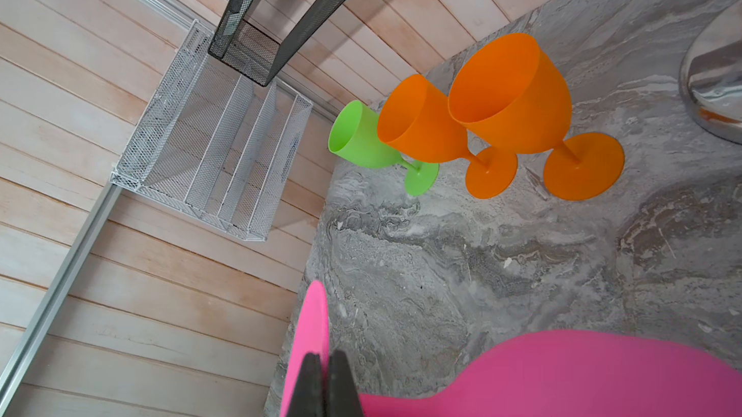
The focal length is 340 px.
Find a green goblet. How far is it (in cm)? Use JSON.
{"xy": [354, 140], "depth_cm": 48.1}
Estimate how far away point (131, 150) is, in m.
0.608
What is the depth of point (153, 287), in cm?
69.5
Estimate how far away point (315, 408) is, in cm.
7.2
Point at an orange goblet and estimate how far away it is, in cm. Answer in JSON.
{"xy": [418, 128], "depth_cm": 36.8}
